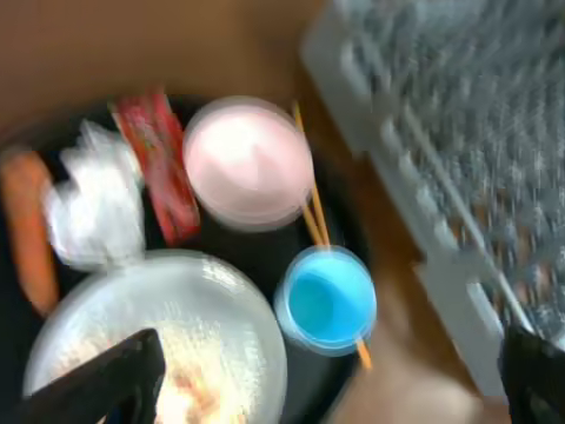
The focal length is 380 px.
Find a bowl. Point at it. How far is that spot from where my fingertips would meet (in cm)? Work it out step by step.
Where the fingertips would meet: at (329, 348), depth ≈ 9.5 cm
Bowl: at (248, 159), depth ≈ 41.1 cm
Forward = object depth - fingertip depth = 41.1 - 9.5 = 31.6 cm
Right of the fingertips ≈ -9.0 cm
Down from the fingertips ≈ -9.2 cm
Distance = √(forward² + right² + down²) = √(31.6² + (-9.0)² + (-9.2)²) = 34.1 cm
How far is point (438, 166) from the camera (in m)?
0.379
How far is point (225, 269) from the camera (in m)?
0.346
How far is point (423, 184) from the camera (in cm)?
40.6
